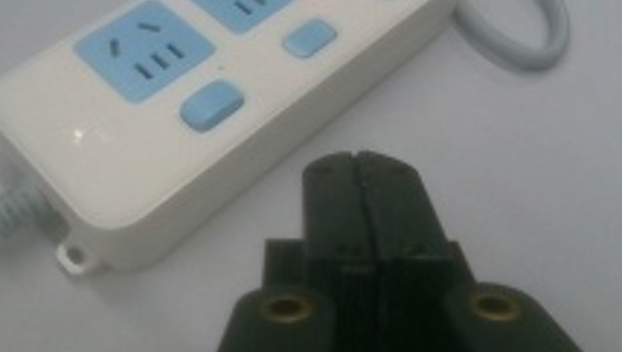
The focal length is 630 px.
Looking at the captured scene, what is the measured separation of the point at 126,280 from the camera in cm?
19.0

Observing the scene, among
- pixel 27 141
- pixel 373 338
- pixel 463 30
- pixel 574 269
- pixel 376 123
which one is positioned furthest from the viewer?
pixel 463 30

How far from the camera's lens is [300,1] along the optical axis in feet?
0.709

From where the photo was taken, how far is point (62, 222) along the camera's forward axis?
0.650 feet

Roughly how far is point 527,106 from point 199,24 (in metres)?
0.124

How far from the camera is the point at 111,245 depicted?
0.175m

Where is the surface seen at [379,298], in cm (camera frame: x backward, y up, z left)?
(-8.1, -1.6, -0.9)

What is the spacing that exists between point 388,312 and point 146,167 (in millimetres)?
113

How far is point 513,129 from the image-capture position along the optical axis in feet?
0.755

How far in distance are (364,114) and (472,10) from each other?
0.066 metres

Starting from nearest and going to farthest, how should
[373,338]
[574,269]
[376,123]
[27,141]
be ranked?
[373,338] < [27,141] < [574,269] < [376,123]

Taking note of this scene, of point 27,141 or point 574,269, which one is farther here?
point 574,269

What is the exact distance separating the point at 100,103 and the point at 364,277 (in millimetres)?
132

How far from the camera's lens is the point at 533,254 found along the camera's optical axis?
20.4 centimetres

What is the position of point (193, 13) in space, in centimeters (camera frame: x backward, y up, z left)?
(-21.0, 5.5, 3.9)

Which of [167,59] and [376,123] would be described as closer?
[167,59]

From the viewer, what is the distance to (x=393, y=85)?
237 mm

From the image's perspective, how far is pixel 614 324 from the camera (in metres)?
0.193

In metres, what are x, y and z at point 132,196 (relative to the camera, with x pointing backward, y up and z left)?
(-0.172, -0.006, 0.049)

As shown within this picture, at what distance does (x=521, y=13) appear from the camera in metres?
0.262

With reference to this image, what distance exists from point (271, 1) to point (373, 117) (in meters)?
0.055

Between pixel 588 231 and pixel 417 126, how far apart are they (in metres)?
0.067

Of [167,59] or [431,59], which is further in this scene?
[431,59]
